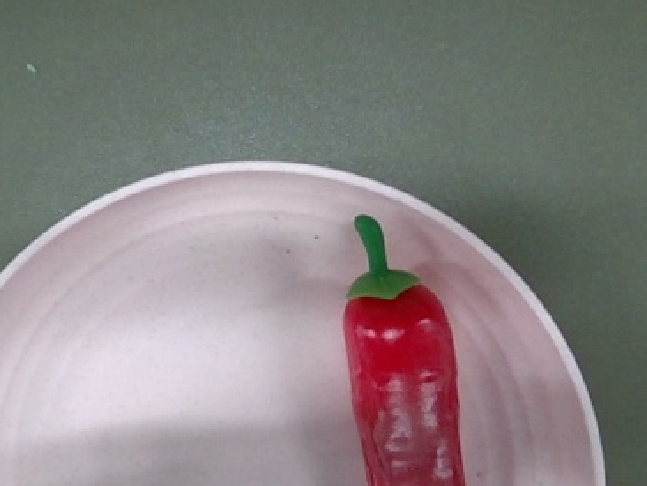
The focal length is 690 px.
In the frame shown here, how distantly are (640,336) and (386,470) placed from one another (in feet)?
0.311

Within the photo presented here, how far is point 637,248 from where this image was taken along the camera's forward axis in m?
0.222

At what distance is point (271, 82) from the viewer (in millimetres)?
215

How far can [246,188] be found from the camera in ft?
0.641

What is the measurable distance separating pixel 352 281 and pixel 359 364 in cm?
3.3

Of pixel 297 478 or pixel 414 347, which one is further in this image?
pixel 297 478

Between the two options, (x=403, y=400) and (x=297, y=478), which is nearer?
(x=403, y=400)

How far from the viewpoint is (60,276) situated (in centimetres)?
19.8

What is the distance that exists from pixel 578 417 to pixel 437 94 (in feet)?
0.342

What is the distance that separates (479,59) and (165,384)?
0.141 meters

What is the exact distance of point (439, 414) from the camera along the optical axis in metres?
0.187

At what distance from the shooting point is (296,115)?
0.215 meters

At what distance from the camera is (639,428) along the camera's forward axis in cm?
22.4

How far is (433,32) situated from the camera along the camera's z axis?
21.7 cm

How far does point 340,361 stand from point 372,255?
4.4cm

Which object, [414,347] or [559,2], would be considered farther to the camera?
[559,2]

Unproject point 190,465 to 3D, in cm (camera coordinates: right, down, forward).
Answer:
(-4.3, 7.1, 21.4)

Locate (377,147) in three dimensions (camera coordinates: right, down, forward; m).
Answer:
(0.016, -0.030, 0.217)

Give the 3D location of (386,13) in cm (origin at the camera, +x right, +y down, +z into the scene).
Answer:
(1.9, -7.1, 21.6)

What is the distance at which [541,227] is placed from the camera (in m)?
0.220

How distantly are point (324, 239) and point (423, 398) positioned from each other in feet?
0.184
